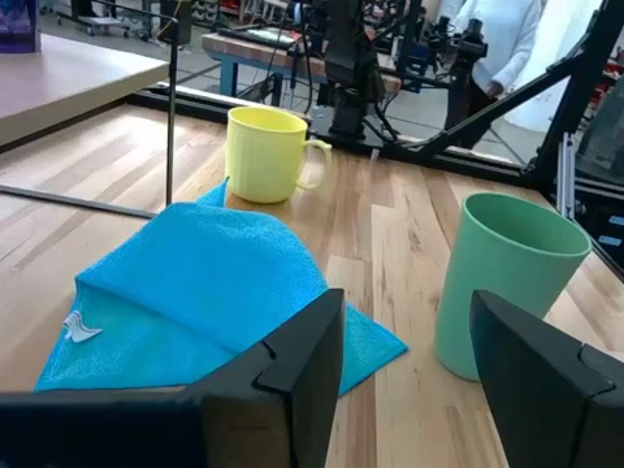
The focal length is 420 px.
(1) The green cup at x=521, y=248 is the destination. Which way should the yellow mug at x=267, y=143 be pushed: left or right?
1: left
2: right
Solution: 2
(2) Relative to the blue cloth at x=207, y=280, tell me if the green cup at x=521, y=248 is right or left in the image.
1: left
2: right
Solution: 2
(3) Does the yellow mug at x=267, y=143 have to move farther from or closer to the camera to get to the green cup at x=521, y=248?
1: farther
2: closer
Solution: 2
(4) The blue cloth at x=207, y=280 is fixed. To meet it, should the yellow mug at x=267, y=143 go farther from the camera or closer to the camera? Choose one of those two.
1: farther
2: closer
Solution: 2
